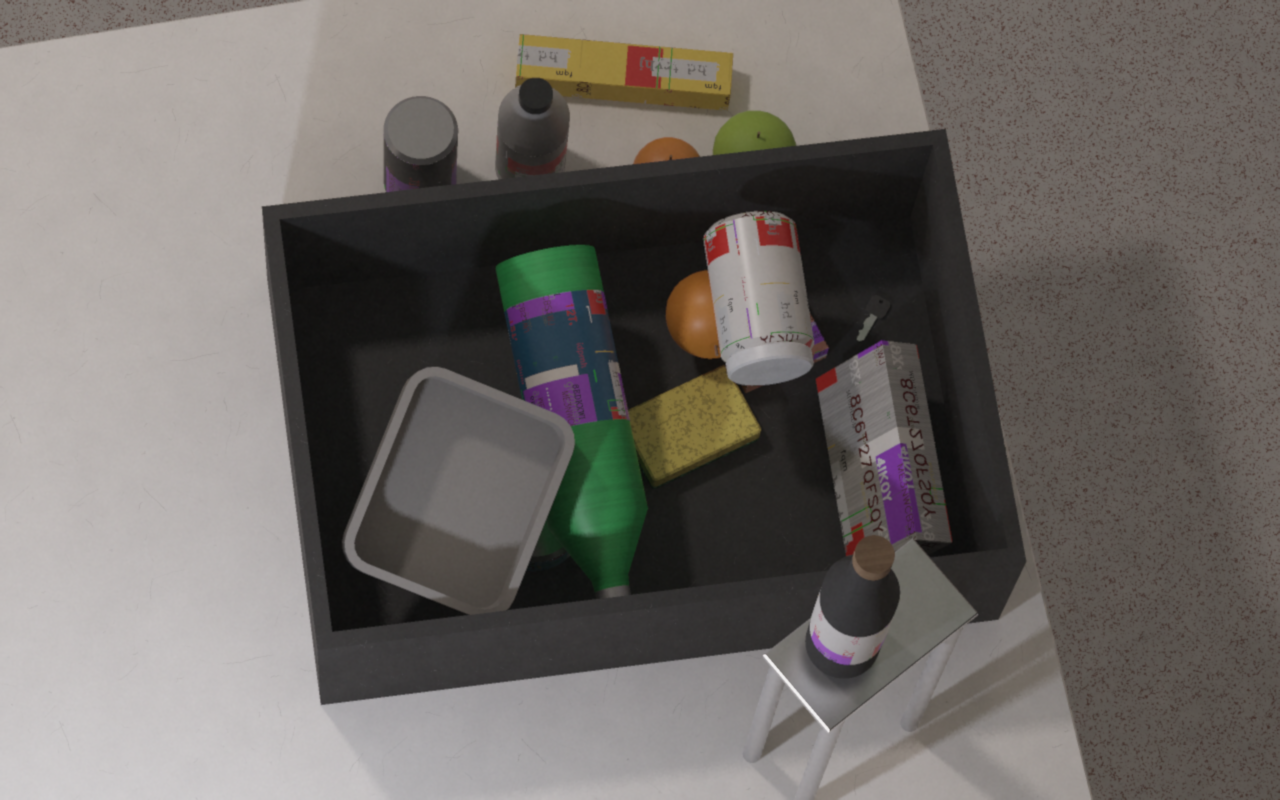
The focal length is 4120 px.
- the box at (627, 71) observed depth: 3.75 m
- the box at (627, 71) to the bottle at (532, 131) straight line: 0.17 m
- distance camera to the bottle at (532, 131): 3.63 m
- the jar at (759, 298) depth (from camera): 3.53 m
